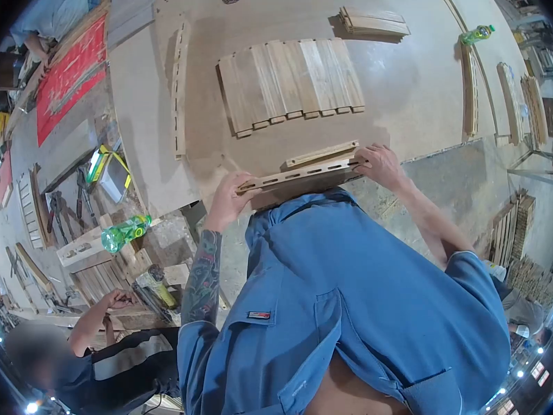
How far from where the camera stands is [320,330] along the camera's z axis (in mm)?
178

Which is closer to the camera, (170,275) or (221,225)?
(221,225)

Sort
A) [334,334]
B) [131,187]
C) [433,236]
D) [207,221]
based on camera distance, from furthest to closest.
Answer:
[131,187], [207,221], [433,236], [334,334]

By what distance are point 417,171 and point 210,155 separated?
165.9 cm

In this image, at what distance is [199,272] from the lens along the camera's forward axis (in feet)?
1.259

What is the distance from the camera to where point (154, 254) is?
66.8 cm

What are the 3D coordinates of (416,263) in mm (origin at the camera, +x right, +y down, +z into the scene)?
(197, 79, 245)

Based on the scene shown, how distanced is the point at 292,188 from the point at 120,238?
45.0 centimetres

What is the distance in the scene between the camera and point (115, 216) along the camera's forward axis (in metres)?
0.655

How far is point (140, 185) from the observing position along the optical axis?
57.2cm

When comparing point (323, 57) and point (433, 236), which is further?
point (323, 57)

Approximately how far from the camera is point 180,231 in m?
0.649

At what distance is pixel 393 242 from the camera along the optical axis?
0.309 m

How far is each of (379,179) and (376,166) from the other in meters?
0.031

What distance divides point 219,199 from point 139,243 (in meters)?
0.458

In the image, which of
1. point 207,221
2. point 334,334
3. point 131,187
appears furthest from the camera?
point 131,187

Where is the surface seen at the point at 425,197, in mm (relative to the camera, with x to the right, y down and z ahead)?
(310, -21, 365)

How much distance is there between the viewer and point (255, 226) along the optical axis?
599 millimetres

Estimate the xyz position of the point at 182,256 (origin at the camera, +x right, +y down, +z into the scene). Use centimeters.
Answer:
(-32.7, 17.1, 67.6)

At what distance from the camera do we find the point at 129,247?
2.032 ft

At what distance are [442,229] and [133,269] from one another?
36.93 inches

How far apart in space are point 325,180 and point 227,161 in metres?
0.256
